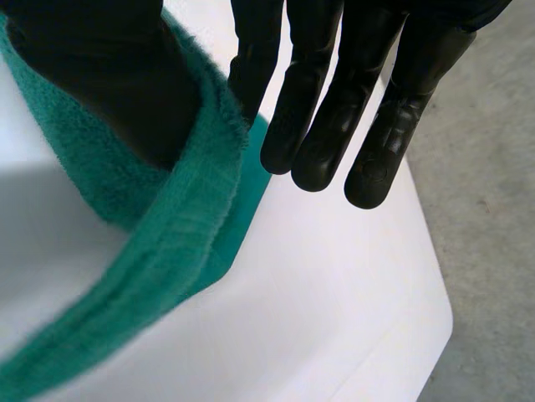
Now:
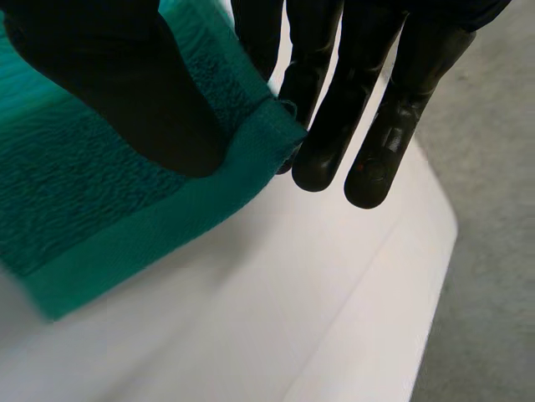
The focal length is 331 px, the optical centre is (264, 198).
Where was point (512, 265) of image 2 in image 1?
[498, 376]
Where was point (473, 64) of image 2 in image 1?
[494, 194]
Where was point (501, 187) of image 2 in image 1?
[499, 304]
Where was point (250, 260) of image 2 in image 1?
[272, 354]
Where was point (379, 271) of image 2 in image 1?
[369, 368]
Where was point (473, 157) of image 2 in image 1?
[479, 271]
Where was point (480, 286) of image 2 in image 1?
[464, 385]
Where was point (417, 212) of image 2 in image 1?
[416, 313]
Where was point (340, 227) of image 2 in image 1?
[345, 328]
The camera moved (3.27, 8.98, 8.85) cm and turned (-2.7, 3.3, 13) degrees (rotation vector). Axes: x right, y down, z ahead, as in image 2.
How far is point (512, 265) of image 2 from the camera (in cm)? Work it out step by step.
Match in image 1: (498, 376)
Lens distortion: small
Corrected for the turn = (498, 376) rotated by (2.7, -3.3, -13) degrees = (496, 299)
Parallax in y = 299 - 265 = 34 px
Pixels from centre = 299 - 198 = 101 px
Depth = (focal length × move down - pixels from centre × move ahead) / parallax = (331 × 8.98 - 101 × 8.85) / 34 = (2972.38 - 893.85) / 34 = 2078.53 / 34 = 61.1 cm
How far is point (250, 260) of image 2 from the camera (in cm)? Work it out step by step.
Match in image 1: (272, 354)
Lens distortion: small
Corrected for the turn = (272, 354) rotated by (2.7, -3.3, -13) degrees = (285, 332)
Parallax in y = 332 - 260 = 72 px
Pixels from centre = 332 - 198 = 134 px
Depth = (focal length × move down - pixels from centre × move ahead) / parallax = (331 × 8.98 - 134 × 8.85) / 72 = (2972.38 - 1185.9) / 72 = 1786.48 / 72 = 24.8 cm
